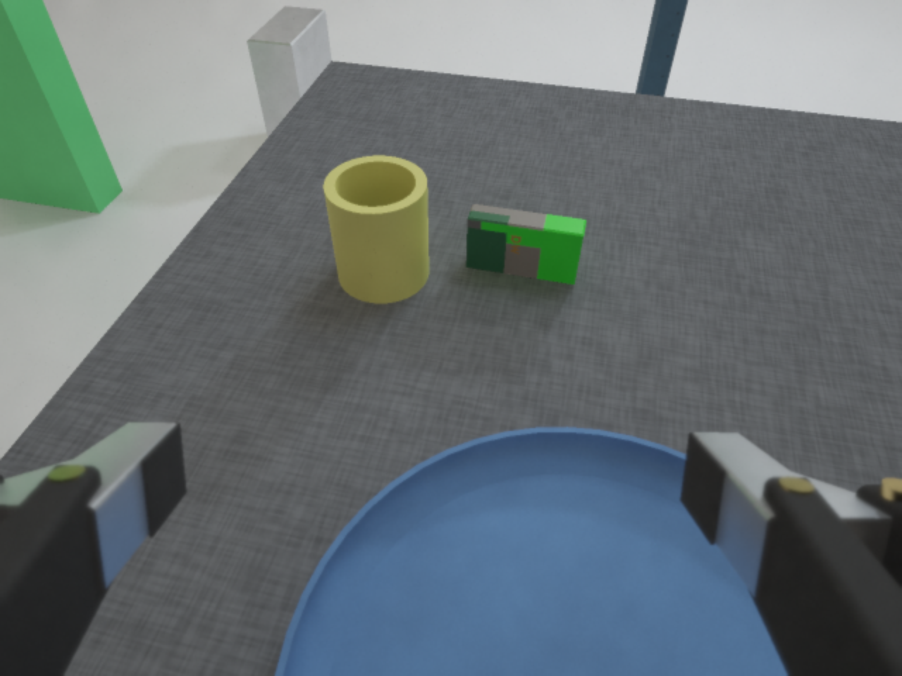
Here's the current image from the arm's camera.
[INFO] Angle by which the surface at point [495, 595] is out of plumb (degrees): 90 deg
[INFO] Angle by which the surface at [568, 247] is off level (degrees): 90 deg
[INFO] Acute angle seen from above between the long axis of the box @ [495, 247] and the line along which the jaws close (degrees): 14 deg
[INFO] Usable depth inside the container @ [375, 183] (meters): 0.047 meters
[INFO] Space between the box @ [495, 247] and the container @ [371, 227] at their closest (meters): 0.018 meters
